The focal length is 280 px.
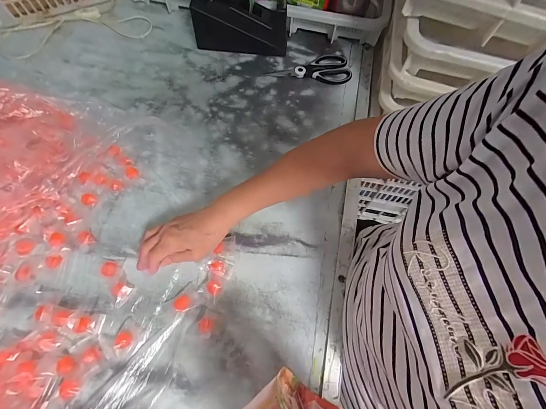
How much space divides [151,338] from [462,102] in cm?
46.4

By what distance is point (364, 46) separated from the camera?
0.669m

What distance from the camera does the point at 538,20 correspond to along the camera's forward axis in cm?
39.3

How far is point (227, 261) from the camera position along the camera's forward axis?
17.51 inches

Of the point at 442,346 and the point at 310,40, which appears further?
the point at 310,40

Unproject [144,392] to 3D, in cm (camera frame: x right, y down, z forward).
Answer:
(-16.8, 24.5, 36.8)

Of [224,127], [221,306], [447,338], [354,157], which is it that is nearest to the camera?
[447,338]

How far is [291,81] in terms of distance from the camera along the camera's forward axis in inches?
24.10

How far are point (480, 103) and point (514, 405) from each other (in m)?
0.224

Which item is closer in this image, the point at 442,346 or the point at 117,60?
the point at 442,346

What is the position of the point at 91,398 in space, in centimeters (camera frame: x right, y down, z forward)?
(-23.6, 25.2, 36.5)

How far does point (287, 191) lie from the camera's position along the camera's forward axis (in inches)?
15.13

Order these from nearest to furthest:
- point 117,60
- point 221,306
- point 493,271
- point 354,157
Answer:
point 493,271 < point 354,157 < point 221,306 < point 117,60

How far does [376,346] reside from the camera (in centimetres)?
29.7

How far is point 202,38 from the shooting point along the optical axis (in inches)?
24.46

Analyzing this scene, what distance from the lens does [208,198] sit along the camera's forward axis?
1.613 ft

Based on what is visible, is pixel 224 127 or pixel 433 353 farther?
pixel 224 127

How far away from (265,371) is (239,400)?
0.048m

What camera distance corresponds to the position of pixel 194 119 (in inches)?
22.27

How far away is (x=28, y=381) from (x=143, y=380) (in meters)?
0.133

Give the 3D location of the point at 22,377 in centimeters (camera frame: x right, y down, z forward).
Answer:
(-30.7, 21.1, 34.4)

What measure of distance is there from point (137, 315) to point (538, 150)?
48.2 centimetres

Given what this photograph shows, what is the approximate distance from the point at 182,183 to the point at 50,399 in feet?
1.127
